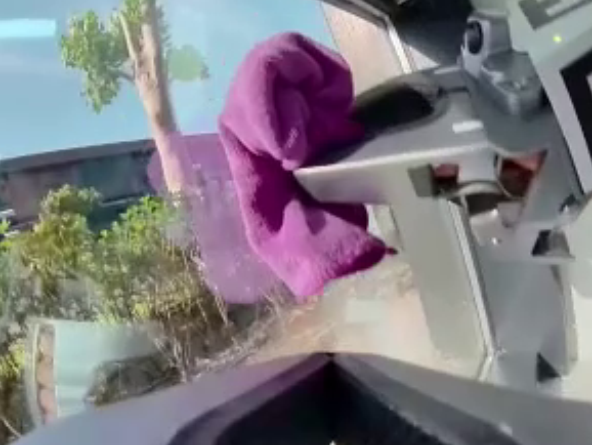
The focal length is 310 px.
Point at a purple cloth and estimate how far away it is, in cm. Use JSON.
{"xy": [289, 97], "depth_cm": 14.0}
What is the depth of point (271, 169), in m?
0.156
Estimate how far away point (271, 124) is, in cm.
13.8
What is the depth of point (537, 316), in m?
0.407
